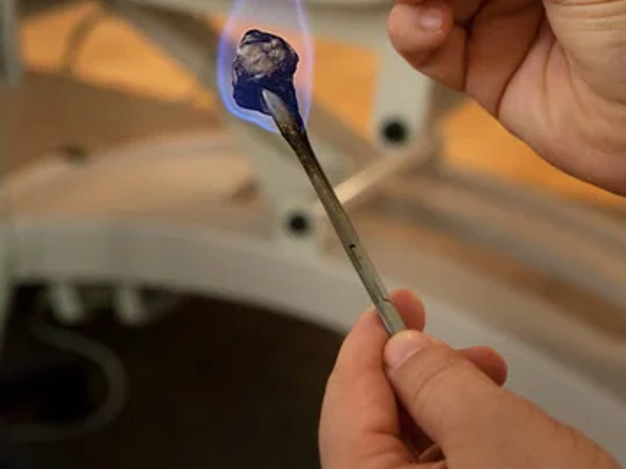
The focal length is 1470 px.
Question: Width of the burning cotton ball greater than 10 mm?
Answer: Yes.

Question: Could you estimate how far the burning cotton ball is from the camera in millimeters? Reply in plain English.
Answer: 516 mm, roughly.

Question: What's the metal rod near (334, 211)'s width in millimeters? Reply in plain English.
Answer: Around 6 mm, I'd say.

